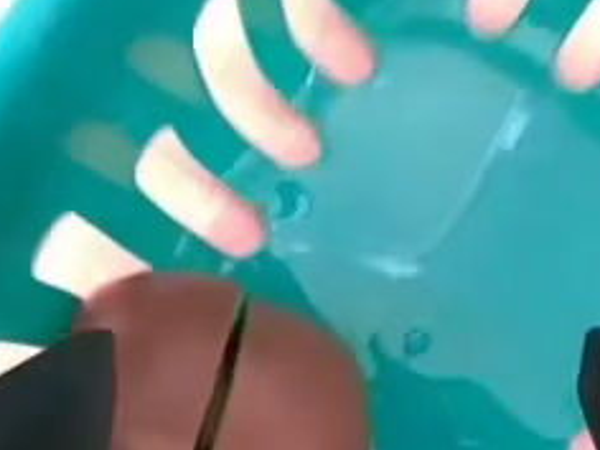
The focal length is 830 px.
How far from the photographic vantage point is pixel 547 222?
0.202 m

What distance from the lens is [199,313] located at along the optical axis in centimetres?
15.4

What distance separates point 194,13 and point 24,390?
8.6cm

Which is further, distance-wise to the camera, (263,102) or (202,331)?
(263,102)

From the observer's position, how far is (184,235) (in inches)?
7.51

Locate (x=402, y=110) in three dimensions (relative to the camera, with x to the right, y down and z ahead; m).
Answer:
(0.025, -0.028, 0.205)

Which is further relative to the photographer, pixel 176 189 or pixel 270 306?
pixel 176 189

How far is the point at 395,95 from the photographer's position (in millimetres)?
205

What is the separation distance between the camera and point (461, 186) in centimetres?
20.3

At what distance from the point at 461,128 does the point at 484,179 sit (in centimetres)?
1.4

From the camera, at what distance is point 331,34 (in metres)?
0.199

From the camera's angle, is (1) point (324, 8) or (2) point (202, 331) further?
(1) point (324, 8)

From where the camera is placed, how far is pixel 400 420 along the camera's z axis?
0.635 ft

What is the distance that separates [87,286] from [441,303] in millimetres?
84

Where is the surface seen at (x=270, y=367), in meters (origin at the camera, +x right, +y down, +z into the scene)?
(-0.005, 0.026, 0.152)

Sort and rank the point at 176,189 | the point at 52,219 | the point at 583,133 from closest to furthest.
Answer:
the point at 52,219 < the point at 176,189 < the point at 583,133

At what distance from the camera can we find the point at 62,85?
126 mm

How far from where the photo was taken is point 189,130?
6.93 inches

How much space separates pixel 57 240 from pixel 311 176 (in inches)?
2.81

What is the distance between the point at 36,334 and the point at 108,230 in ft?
0.081

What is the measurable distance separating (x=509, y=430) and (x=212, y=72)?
0.352ft

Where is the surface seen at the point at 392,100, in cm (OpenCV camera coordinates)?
(2.3, -3.1, 20.5)

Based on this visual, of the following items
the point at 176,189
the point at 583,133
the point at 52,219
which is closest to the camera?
the point at 52,219
